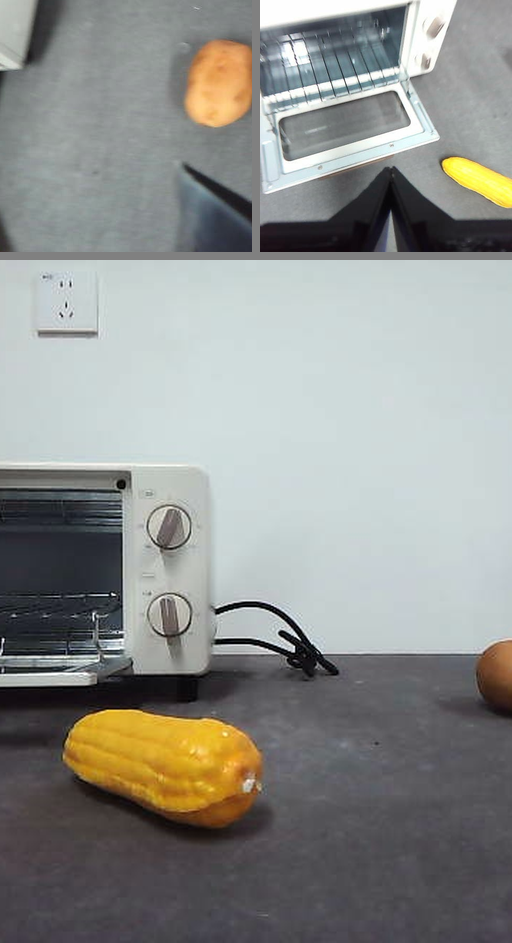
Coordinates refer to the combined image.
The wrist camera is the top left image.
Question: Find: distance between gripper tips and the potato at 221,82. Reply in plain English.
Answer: Looks like 24.3 centimeters.

